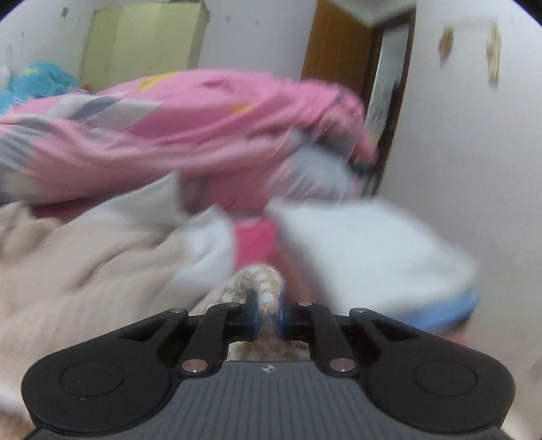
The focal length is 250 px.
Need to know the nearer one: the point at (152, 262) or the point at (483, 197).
The point at (152, 262)
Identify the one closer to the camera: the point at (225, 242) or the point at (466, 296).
The point at (466, 296)
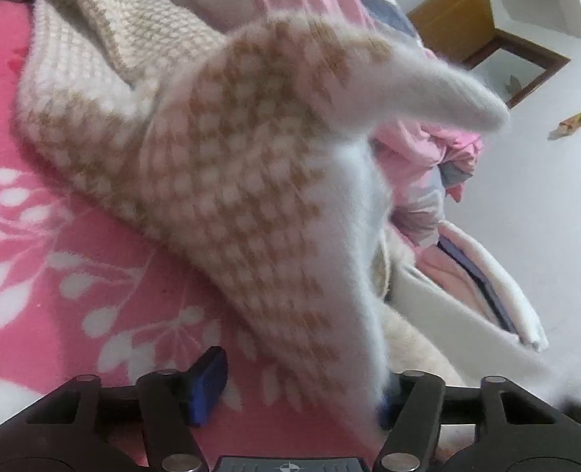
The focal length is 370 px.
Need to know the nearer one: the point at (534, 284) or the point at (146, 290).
The point at (146, 290)
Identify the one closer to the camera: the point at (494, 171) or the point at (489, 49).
The point at (494, 171)
